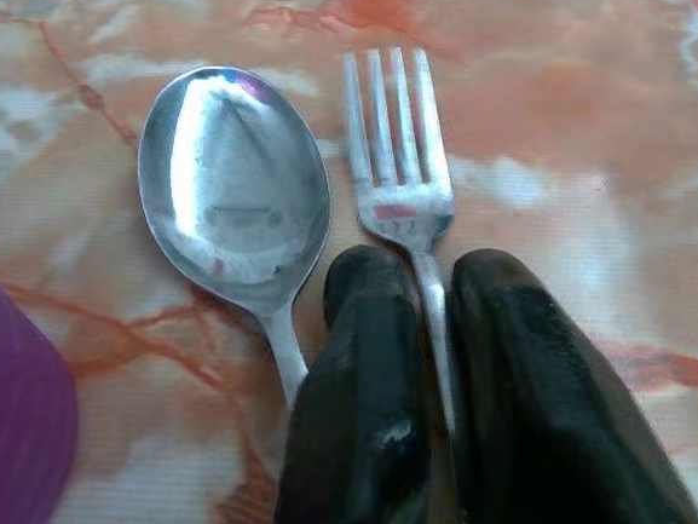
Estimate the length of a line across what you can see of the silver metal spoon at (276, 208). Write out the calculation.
Real size ≈ 4.0 cm
Opposite edges: (189, 279), (325, 169)
Apparent size = √((325 − 189)² + (279 − 169)²) = 175 px
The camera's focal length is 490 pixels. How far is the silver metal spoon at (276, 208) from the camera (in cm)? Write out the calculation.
Depth = focal length × real size / apparent size = 490 × 4.0 / 175 = 11.2 cm
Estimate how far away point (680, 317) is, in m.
0.102
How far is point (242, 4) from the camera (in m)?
0.163
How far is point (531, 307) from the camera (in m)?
0.080
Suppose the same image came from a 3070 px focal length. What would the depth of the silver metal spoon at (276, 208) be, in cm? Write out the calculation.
Depth = focal length × real size / apparent size = 3070 × 4.0 / 175 = 70.2 cm
